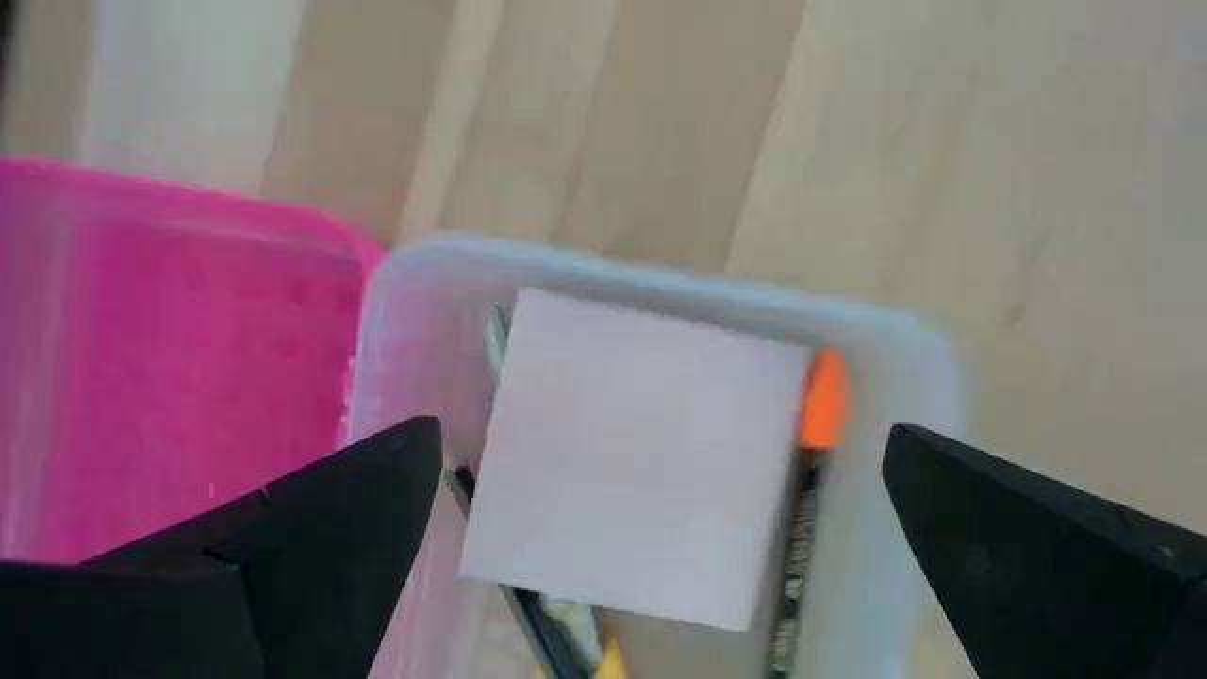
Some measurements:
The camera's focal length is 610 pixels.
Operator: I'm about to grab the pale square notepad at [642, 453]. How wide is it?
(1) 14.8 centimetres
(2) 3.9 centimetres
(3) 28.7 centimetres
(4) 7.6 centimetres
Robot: (4)
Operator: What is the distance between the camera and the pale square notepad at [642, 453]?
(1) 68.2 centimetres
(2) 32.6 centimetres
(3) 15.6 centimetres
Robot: (3)
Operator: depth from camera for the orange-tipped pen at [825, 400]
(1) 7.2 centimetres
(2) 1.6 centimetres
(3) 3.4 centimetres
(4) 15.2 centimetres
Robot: (4)
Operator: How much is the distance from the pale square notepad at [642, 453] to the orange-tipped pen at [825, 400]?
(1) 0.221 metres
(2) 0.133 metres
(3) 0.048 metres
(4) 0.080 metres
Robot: (3)
